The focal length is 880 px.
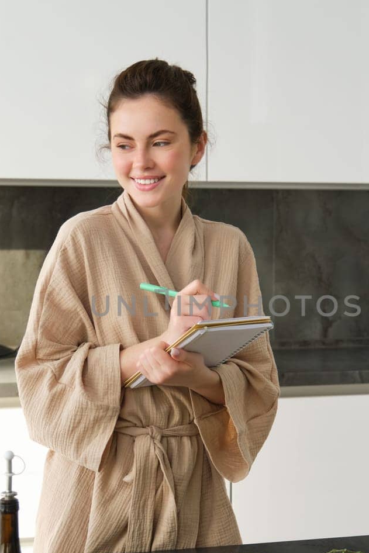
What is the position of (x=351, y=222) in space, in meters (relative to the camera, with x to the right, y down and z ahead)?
(0.66, -0.21, 3.45)

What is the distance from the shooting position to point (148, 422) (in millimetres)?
1663

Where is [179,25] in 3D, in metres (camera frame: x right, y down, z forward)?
(-0.02, -0.81, 2.88)

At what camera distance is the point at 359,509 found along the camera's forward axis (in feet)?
9.10

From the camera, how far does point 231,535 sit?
66.8 inches

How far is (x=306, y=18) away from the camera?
9.66 ft

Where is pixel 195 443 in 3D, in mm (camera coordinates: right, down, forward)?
(20, 322, 1690)

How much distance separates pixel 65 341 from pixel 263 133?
1490 mm

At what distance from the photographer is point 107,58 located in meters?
2.85

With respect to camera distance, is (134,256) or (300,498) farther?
(300,498)

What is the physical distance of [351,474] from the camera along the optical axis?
9.07 feet

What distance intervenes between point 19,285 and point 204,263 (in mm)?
1543

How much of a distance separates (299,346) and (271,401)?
5.42ft

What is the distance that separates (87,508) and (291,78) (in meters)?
1.80

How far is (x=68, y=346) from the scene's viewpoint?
5.49 ft

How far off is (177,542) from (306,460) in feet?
3.92

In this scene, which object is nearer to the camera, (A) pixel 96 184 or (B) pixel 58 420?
(B) pixel 58 420

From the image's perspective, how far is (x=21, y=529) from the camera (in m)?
2.56

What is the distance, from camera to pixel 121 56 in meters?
2.86

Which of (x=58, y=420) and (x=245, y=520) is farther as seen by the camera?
(x=245, y=520)

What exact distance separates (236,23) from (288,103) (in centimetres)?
31

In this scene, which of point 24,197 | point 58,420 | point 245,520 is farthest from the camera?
point 24,197

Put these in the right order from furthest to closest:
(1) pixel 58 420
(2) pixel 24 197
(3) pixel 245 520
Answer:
(2) pixel 24 197 → (3) pixel 245 520 → (1) pixel 58 420
